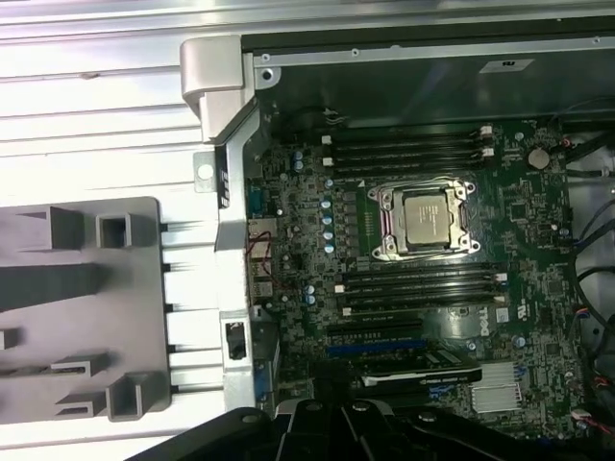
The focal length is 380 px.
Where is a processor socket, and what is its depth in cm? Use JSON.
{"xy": [424, 218], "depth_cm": 35.2}
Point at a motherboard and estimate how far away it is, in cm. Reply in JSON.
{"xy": [408, 249], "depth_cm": 35.3}
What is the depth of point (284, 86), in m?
0.24
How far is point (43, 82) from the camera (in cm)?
37.8
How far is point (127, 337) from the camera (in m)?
0.36
